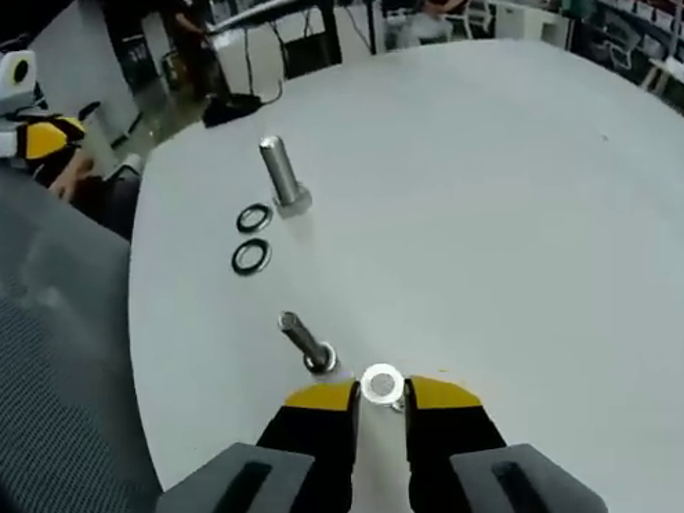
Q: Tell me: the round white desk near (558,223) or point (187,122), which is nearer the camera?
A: The round white desk near (558,223).
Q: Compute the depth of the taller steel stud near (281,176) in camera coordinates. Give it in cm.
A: Around 22.5 centimeters.
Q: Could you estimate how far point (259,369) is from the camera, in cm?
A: Around 17.3 centimeters.
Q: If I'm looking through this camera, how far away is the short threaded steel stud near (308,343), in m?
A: Around 0.135 meters.
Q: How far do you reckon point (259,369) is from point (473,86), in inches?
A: Around 18.6 inches.
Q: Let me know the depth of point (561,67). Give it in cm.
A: Around 44.8 centimeters.
